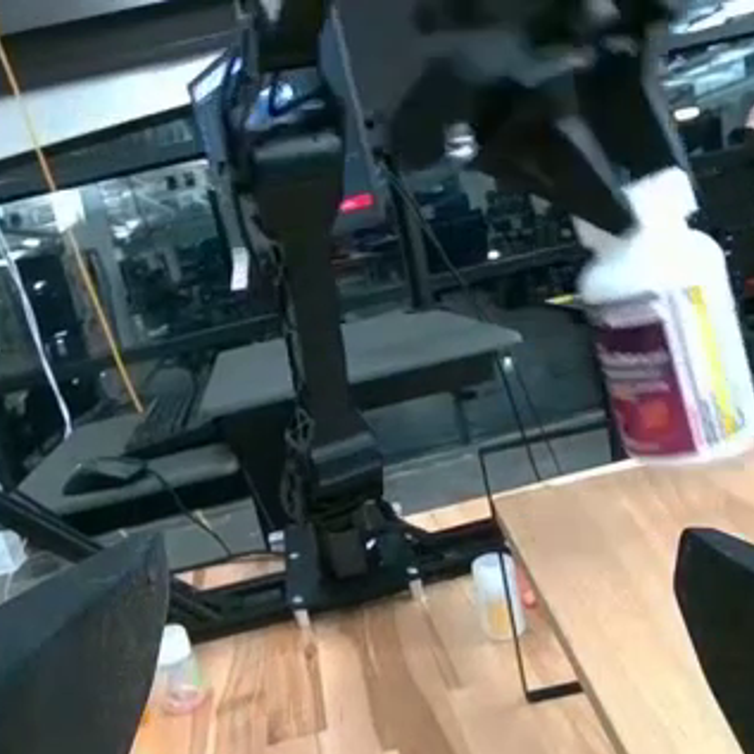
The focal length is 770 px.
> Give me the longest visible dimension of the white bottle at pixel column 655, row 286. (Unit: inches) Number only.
5.3
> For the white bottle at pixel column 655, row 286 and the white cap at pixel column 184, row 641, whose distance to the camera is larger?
white cap
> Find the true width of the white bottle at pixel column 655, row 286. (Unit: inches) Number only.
2.6
